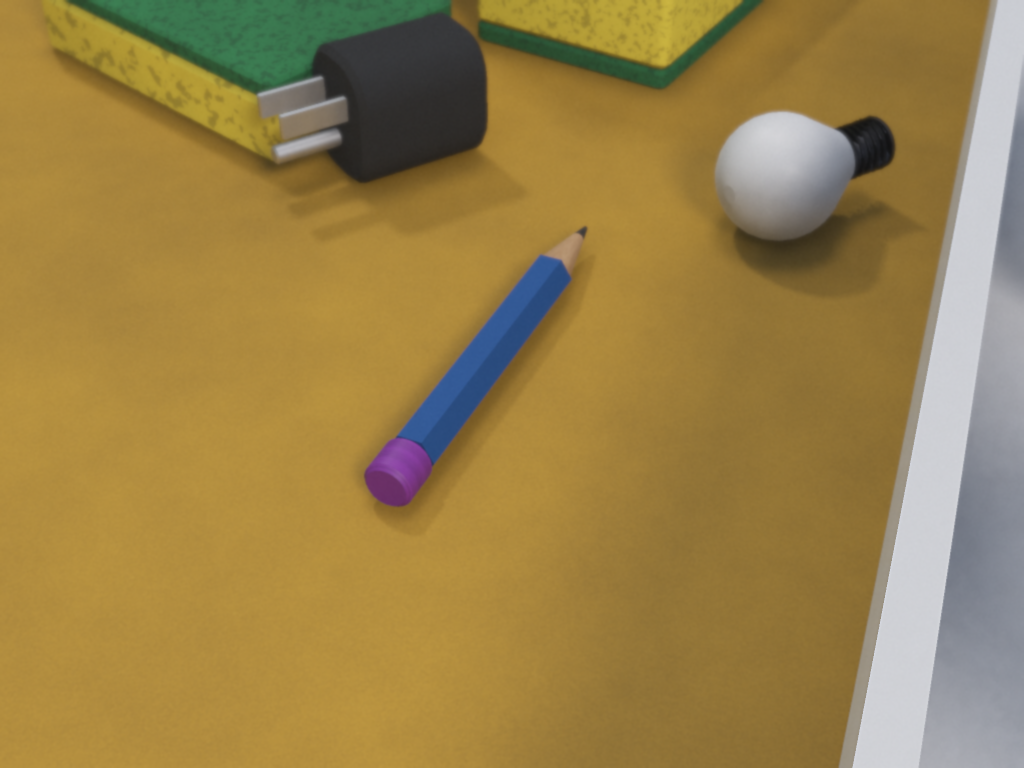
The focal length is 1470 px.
How much distance separates the camera from the plug seen at (386, 99)? Give it in cm.
About 36.5 cm from the camera.
Can you tell how far the pencil seen at (470, 378) is from the camera? Give it in cm.
The camera is 30.6 cm from the pencil seen at (470, 378).
Any idea how far the bulb seen at (795, 170) is from the plug seen at (386, 99)? Give it in cm.
Roughly 10.2 cm.
Who's closer to the camera, the bulb seen at (795, 170) or the point at (173, 63)?
That would be the bulb seen at (795, 170).
Which one is less deep in the scene, the point at (449, 84) or the point at (972, 471)?
Going with the point at (972, 471).
Straight-line distance, the pencil seen at (470, 378) to the point at (249, 179)? Give it in cm.
Close to 11.4 cm.
How far does the point at (37, 263) sit from the point at (173, 63)? Give it in cm.
The distance is about 7.7 cm.
From the camera's point of view, how much farther is the point at (37, 263) than the point at (369, 465)? Give it in cm.
That's about 7.0 cm.
